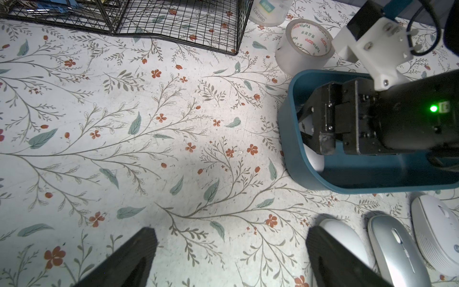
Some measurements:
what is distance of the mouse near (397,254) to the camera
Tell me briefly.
Somewhere near 8.0 in.

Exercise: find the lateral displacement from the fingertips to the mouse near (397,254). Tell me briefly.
8.4 in to the right, roughly.

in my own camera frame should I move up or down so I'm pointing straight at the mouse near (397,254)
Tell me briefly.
Down from the camera's view.

